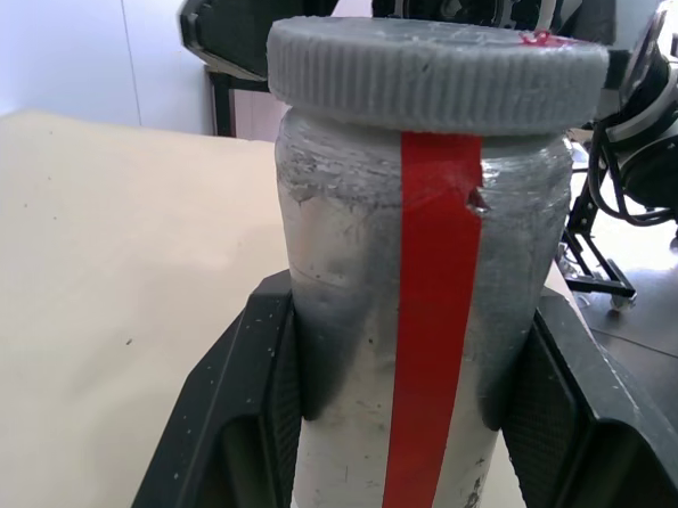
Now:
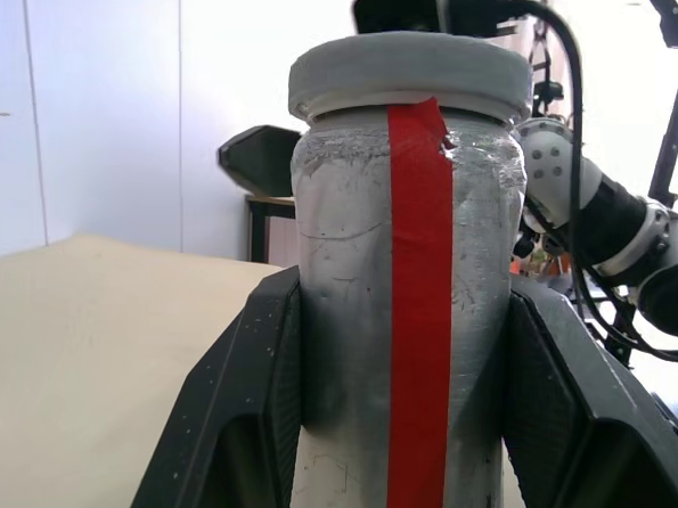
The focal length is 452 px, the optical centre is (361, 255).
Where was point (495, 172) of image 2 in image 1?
moved
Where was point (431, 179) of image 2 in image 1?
moved
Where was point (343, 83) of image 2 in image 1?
moved
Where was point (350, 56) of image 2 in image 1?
moved
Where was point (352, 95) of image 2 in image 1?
moved
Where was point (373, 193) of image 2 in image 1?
moved
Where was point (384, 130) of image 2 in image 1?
moved
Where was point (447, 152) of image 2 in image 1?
moved
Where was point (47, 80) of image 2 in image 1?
out of view
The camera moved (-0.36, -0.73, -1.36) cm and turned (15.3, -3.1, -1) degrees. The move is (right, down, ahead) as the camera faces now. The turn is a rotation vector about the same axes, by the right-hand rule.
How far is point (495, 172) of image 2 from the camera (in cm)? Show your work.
Match in image 1: it moved, so can't triangulate
Estimated depth ≈ 7.3 cm
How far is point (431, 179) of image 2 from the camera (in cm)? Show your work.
Match in image 1: it moved, so can't triangulate
Estimated depth ≈ 6.9 cm
